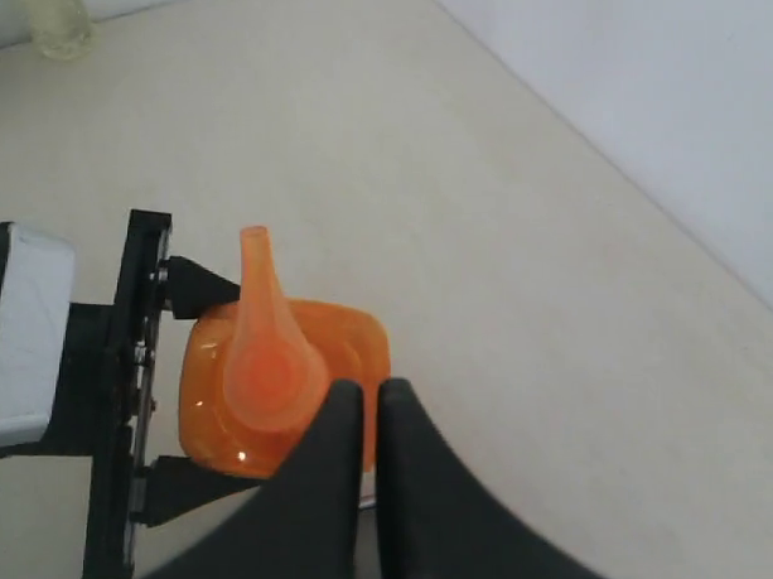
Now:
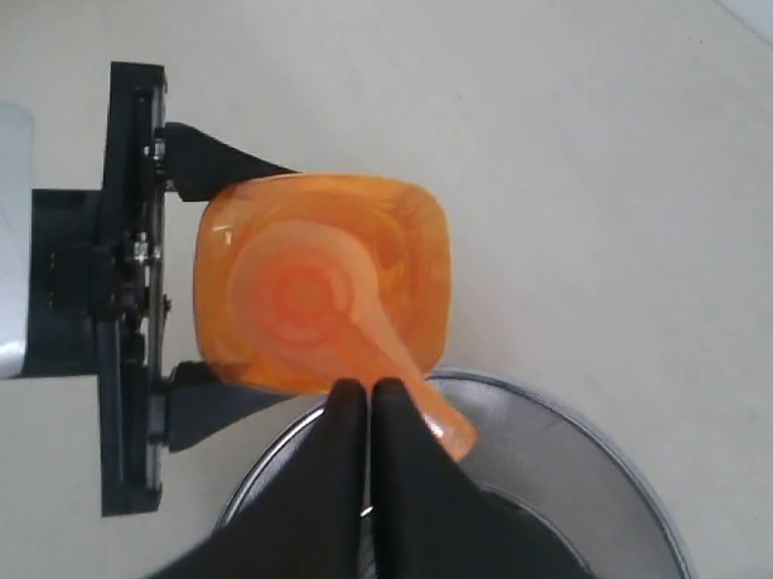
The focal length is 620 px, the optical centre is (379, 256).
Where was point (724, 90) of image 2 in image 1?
[632, 250]
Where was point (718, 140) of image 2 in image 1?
[628, 293]
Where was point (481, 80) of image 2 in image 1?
[435, 226]
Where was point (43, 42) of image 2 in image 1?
[29, 159]
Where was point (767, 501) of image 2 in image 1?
out of view
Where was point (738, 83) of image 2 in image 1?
[643, 245]
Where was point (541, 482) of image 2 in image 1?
out of view
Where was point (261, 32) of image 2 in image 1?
[241, 167]
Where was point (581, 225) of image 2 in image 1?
[521, 361]
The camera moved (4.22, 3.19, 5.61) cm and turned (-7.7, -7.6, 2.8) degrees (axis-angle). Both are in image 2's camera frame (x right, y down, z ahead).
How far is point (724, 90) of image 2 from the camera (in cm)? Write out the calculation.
Same point in image 1: (632, 250)
Lens distortion: small
Without the rotation = (632, 250) rotated by (7.7, 7.6, -2.8) degrees = (735, 147)
Parallax in y = 147 - 90 = 57 px
Pixels from centre = 147 - 256 = -109 px
Depth = (focal length * move down - pixels from centre * move ahead) / parallax = (620 * 3.19 - (-109) * 5.61) / 57 = (1977.8 - (-611.49)) / 57 = 2589.29 / 57 = 45.4 cm
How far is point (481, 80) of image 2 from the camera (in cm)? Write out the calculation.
Same point in image 1: (435, 226)
Lens distortion: small
Without the rotation = (435, 226) rotated by (7.7, 7.6, -2.8) degrees = (517, 135)
Parallax in y = 135 - 80 = 55 px
Pixels from centre = 135 - 256 = -121 px
Depth = (focal length * move down - pixels from centre * move ahead) / parallax = (620 * 3.19 - (-121) * 5.61) / 55 = (1977.8 - (-678.81)) / 55 = 2656.61 / 55 = 48.3 cm
